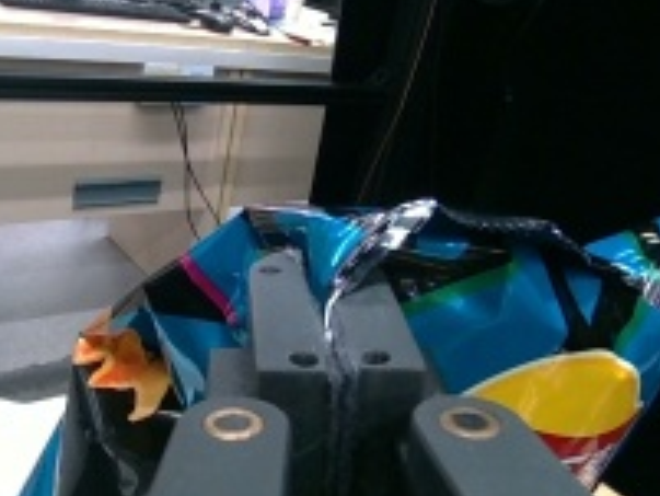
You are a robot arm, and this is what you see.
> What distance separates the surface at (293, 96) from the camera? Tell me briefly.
Along the camera's viewing axis, the surface at (293, 96) is 4.5 ft out.
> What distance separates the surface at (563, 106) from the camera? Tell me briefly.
Along the camera's viewing axis, the surface at (563, 106) is 4.7 ft out.
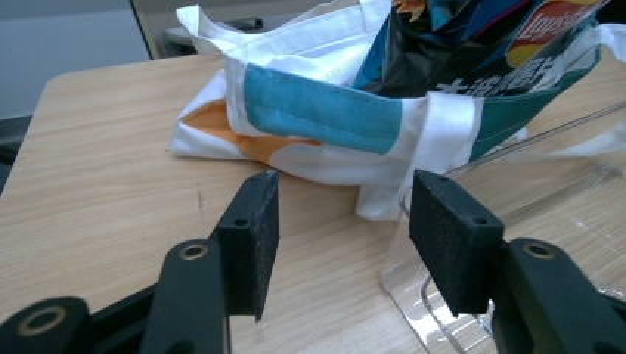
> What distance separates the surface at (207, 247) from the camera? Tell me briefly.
Along the camera's viewing axis, the surface at (207, 247) is 0.2 ft out.
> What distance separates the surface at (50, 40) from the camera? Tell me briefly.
Along the camera's viewing axis, the surface at (50, 40) is 3.7 ft out.
